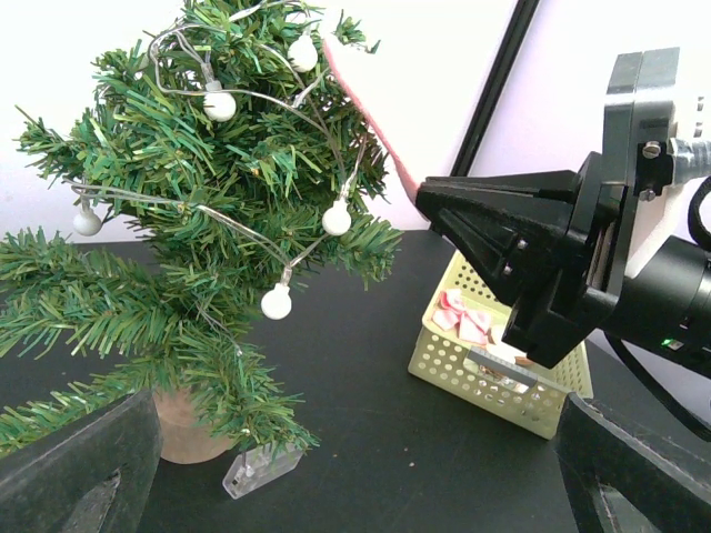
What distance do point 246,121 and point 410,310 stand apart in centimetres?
51.2

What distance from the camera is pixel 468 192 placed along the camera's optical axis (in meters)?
0.224

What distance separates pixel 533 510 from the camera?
0.435 m

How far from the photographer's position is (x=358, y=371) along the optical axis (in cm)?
53.9

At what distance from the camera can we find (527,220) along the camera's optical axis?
0.200m

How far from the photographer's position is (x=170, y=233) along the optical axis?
19.1 cm

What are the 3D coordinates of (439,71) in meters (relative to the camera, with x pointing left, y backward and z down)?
(-0.158, -0.843, -0.386)

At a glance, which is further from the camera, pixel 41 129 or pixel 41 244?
pixel 41 244

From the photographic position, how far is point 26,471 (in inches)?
2.36

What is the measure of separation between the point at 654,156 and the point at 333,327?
487 millimetres

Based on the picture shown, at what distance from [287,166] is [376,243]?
0.236 feet

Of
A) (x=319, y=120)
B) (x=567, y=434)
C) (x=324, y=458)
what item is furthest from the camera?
(x=324, y=458)

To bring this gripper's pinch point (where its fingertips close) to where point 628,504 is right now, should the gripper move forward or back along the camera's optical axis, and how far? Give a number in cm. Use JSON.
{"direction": "back", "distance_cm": 1.9}

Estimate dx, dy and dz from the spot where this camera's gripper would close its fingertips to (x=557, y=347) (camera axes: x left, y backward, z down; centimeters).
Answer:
(-9.2, -10.7, 0.3)

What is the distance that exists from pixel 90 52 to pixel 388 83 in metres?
0.481

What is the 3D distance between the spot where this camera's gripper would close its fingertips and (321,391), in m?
0.413

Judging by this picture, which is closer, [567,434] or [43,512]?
[43,512]

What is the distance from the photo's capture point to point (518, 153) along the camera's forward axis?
0.931 m

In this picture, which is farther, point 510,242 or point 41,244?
point 41,244

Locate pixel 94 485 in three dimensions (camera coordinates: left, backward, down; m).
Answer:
(0.046, -0.075, 0.037)

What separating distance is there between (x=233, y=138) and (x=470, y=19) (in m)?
0.763

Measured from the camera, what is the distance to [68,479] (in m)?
0.067

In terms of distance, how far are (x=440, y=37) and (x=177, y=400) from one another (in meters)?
0.759

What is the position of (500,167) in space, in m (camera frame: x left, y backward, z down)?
(-0.315, -0.963, -0.229)

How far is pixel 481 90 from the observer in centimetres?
94.0

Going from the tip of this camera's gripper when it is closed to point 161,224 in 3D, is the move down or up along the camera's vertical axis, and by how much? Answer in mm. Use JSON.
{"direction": "up", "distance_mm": 53}

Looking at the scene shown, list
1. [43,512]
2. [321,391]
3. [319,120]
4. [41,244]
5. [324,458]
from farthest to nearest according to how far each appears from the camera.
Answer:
[321,391] → [324,458] → [41,244] → [319,120] → [43,512]
